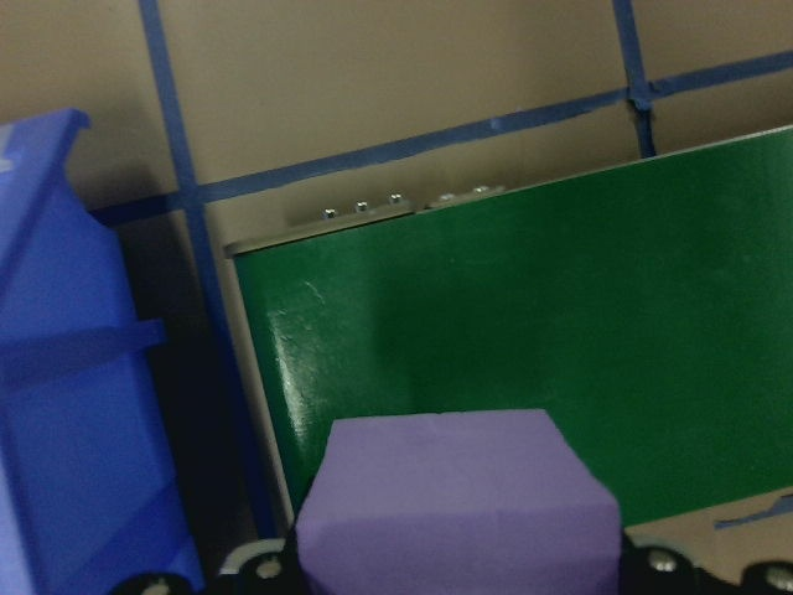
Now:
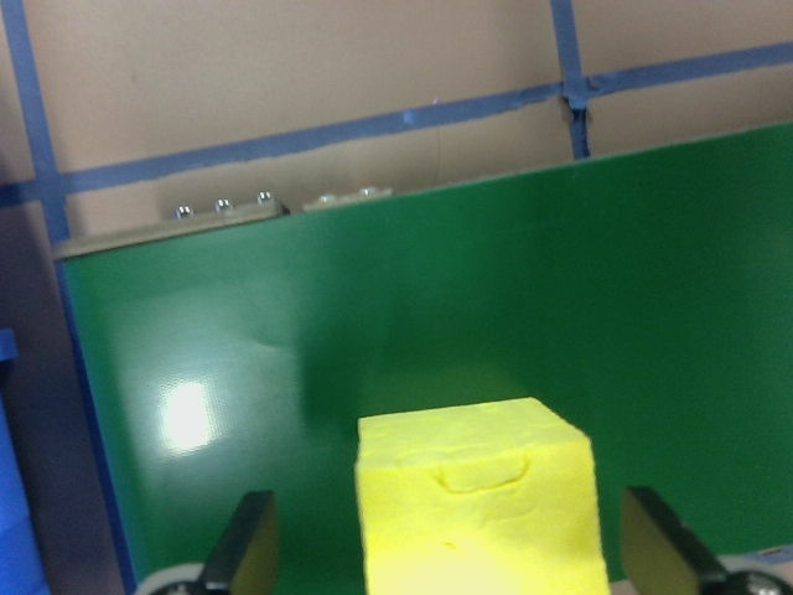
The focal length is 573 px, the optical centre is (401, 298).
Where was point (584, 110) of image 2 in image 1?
[648, 111]
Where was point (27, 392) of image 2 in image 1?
[174, 373]
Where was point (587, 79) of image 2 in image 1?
[650, 84]
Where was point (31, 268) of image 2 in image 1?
[176, 267]
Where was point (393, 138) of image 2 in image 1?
[482, 143]
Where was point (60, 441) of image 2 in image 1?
[202, 415]
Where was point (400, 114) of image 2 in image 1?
[488, 122]
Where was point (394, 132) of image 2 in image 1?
[483, 137]
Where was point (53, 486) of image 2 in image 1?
[197, 453]
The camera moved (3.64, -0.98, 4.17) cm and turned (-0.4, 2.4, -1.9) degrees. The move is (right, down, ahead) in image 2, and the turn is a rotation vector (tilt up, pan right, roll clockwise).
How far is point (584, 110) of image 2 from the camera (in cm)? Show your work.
Same point in image 1: (648, 111)
Lens distortion: small
Corrected for the turn = (648, 111) rotated by (0.4, -2.4, 1.9) degrees = (627, 118)
Shift in x = 627 − 584 = 43 px
Pixels from centre = 627 − 401 = 226 px
Depth = (focal length × move right − pixels from centre × move ahead) ÷ shift = (573 × 3.64 − 226 × 4.17) ÷ 43 = (2085.72 − 942.42) ÷ 43 = 1143.3 ÷ 43 = 26.6 cm
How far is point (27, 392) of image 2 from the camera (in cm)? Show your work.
Same point in image 1: (174, 373)
Lens distortion: small
Corrected for the turn = (174, 373) rotated by (0.4, -2.4, 1.9) degrees = (144, 362)
Shift in x = 144 − 27 = 117 px
Pixels from centre = 144 − 401 = -257 px
Depth = (focal length × move right − pixels from centre × move ahead) ÷ shift = (573 × 3.64 − (-257) × 4.17) ÷ 117 = (2085.72 − (-1071.69)) ÷ 117 = 3157.41 ÷ 117 = 27.0 cm
